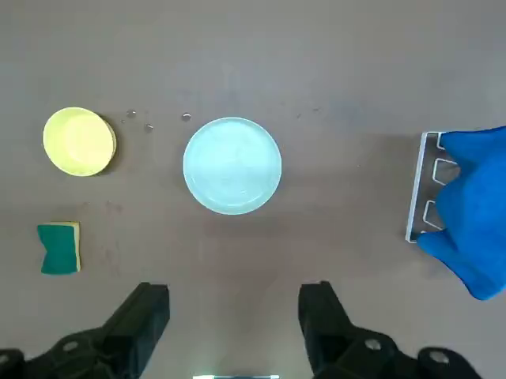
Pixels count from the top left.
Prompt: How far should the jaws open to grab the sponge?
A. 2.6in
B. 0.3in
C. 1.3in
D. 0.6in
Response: A.

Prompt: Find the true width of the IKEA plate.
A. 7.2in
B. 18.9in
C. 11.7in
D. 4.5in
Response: A.

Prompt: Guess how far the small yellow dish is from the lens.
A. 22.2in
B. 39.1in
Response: A.

